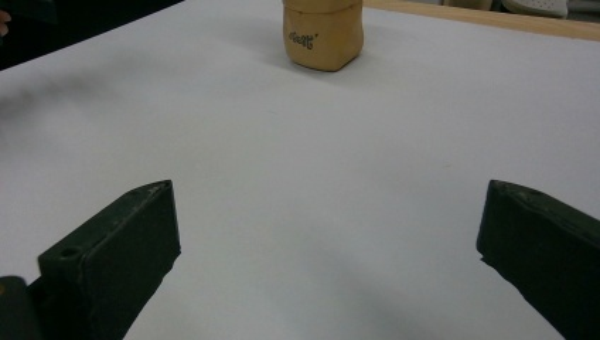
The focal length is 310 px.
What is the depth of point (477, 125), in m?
0.226
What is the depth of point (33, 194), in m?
0.247
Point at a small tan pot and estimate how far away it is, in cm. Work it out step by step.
Position in the image: (323, 38)
Edge pixels: (283, 35), (362, 35)
Size in pixels = 362 - 283 = 79 px
Actual size ≈ 8.0 cm
Depth = focal length × actual size / size in pixels = 310 × 8.0 / 79 = 31.4 cm
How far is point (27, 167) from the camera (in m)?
0.275
